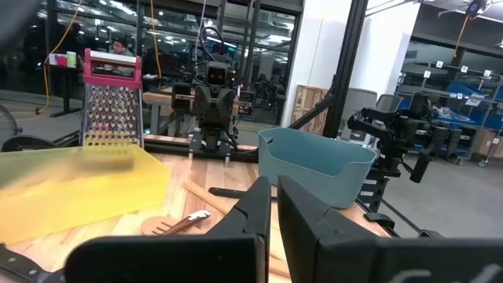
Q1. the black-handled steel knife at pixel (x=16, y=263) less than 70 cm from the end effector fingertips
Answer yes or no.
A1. yes

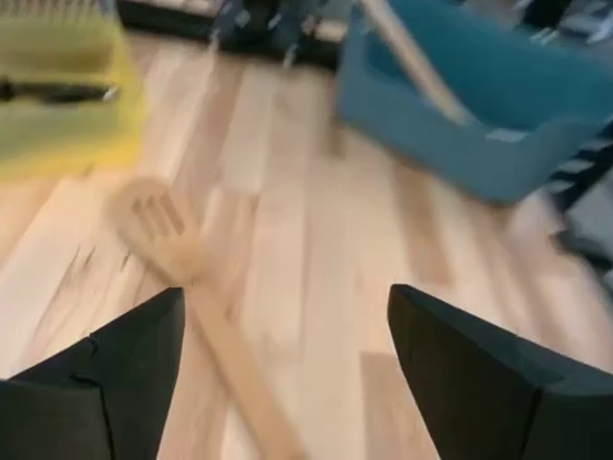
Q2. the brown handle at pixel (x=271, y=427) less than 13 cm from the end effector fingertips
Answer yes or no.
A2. no

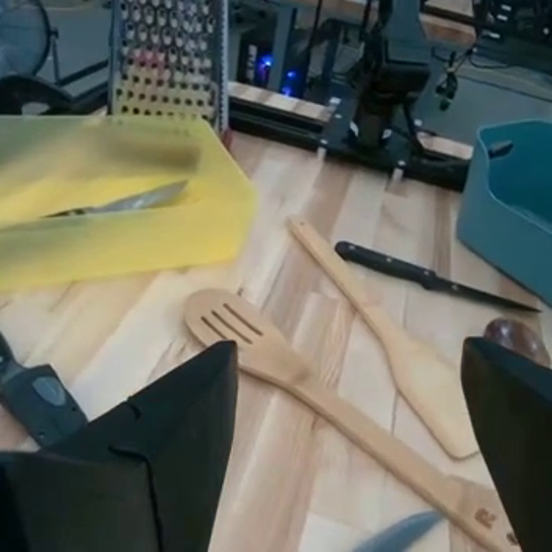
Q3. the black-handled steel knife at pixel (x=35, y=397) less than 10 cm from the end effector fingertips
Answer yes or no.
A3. no

